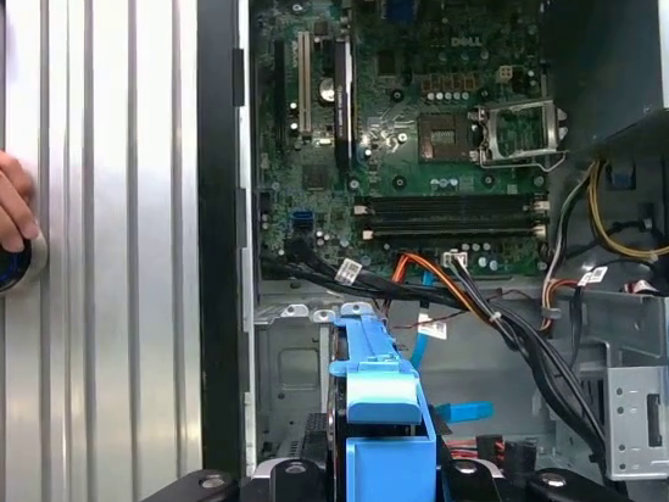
Seen from the camera, point (77, 239) lies at a depth of 43 cm.
Point (295, 375) is more remote from the camera than point (368, 480) by 30 cm.
The range from the camera to point (132, 277) is 43 cm.
Looking at point (509, 65) and point (474, 480), the one further back is point (509, 65).
Point (312, 72) appears at a camera distance of 41 cm.
